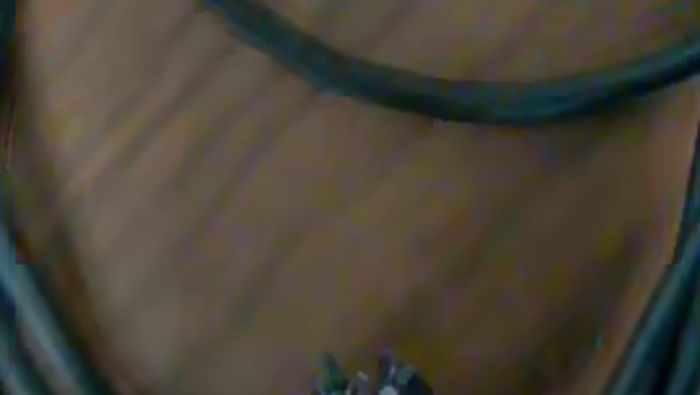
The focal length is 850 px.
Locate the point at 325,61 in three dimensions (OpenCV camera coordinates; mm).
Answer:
(-3, -17, 102)

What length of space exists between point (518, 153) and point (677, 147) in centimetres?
1.8

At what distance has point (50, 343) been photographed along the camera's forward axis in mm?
109

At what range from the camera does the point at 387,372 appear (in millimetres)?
99

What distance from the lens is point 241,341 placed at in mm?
107

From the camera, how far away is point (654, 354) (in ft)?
0.310

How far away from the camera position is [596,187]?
9.8 centimetres

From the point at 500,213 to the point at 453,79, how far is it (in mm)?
17

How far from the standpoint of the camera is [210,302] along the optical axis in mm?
108

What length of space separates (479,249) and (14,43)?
6.6cm

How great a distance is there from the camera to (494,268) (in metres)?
0.100

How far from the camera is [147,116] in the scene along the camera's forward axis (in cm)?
10.8

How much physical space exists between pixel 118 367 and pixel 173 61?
4.0cm

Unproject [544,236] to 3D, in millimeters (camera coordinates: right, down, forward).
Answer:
(23, 4, 99)

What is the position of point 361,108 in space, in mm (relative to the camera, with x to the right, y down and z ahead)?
(1, -11, 102)

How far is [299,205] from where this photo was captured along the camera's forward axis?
0.105 meters

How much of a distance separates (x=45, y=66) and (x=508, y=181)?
61mm

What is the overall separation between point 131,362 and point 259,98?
0.038 meters
